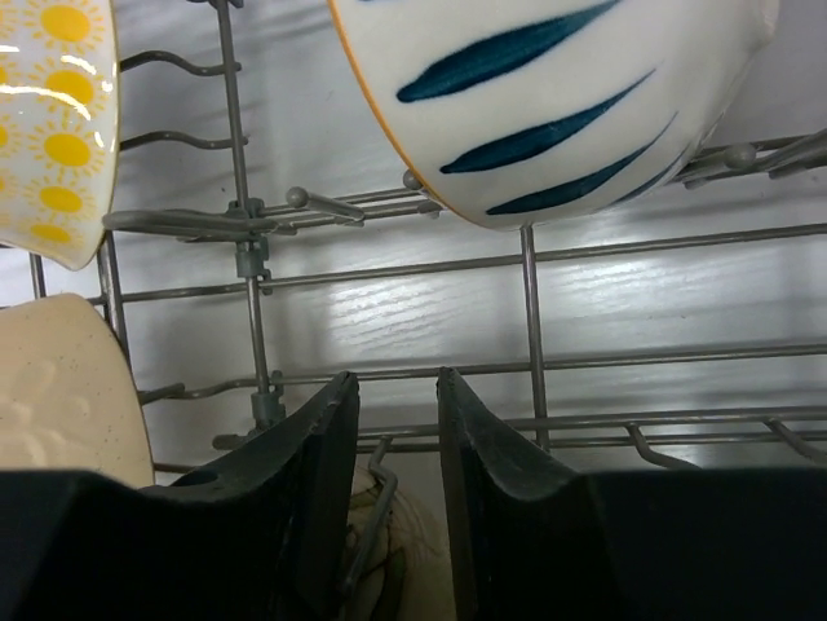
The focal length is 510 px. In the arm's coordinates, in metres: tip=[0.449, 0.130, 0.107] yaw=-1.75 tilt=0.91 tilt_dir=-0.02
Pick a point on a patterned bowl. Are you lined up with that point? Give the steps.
Patterned bowl: pixel (492, 89)
Spot straight below the gripper: (436, 363)
Error right in the picture ≈ 0.031 m
Error up in the picture ≈ 0.058 m
Picture right, in the arm's axes = (cos(yaw), sin(yaw)) = (cos(-1.75), sin(-1.75)) = (-0.178, -0.984)
Picture up, in the arm's axes = (-sin(yaw), cos(yaw)) = (0.984, -0.178)
Move = error right · picture right + error up · picture up = 0.031 · (-0.178, -0.984) + 0.058 · (0.984, -0.178) = (0.052, -0.041) m
Goal = tip + move = (0.449, 0.130) + (0.052, -0.041) = (0.501, 0.089) m
Distance to move = √(0.052² + (-0.041)²) = 0.066 m
Lined up (within 0.02 m)? 0.066 ≥ 0.02, so no
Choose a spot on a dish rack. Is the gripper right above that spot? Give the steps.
Dish rack: pixel (248, 220)
Spot straight below the gripper: (436, 363)
Error right in the picture ≈ -0.072 m
Error up in the picture ≈ 0.059 m
Picture right, in the arm's axes = (cos(yaw), sin(yaw)) = (cos(-1.75), sin(-1.75)) = (-0.178, -0.984)
Picture up, in the arm's axes = (-sin(yaw), cos(yaw)) = (0.984, -0.178)
Move = error right · picture right + error up · picture up = -0.072 · (-0.178, -0.984) + 0.059 · (0.984, -0.178) = (0.071, 0.060) m
Goal = tip + move = (0.449, 0.130) + (0.071, 0.060) = (0.520, 0.190) m
Distance to move = √(0.071² + 0.060²) = 0.093 m
Lined up (within 0.02 m)? 0.093 ≥ 0.02, so no
